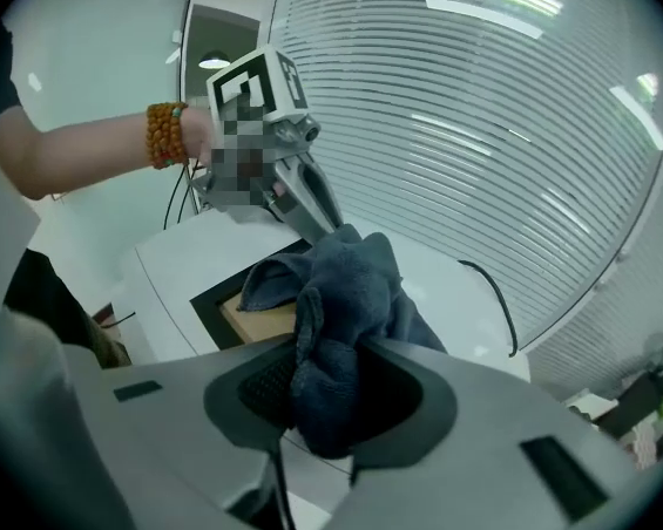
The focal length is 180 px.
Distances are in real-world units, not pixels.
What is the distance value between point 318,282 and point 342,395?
0.203ft

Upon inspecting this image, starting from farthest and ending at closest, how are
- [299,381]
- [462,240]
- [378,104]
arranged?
[462,240], [378,104], [299,381]

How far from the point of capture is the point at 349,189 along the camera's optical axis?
1.531 ft

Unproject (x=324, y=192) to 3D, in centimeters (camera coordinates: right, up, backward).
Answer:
(-0.7, 7.4, -17.1)

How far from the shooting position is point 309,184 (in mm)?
172

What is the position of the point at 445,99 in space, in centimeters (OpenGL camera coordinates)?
(23.8, 34.0, -23.5)

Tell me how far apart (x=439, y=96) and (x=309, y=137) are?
1.140 ft

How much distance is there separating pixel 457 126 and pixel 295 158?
37.1cm

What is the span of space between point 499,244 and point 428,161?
270 mm

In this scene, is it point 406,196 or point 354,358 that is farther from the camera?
point 406,196

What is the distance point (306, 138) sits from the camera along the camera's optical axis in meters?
0.14

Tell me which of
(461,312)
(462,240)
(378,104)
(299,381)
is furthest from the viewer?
(462,240)

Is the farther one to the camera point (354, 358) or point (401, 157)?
point (401, 157)

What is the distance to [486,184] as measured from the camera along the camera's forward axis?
28.9cm

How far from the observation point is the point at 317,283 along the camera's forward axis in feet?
0.33

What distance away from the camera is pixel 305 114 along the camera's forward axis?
123 mm

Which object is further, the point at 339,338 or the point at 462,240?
the point at 462,240

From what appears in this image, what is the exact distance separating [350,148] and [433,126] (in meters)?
0.21

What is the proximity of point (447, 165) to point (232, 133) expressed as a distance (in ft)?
1.36

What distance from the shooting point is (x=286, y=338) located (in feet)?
0.32

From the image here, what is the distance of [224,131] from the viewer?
0.10 meters

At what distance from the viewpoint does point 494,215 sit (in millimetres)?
311

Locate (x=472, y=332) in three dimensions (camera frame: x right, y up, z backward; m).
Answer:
(0.159, -0.080, -0.165)
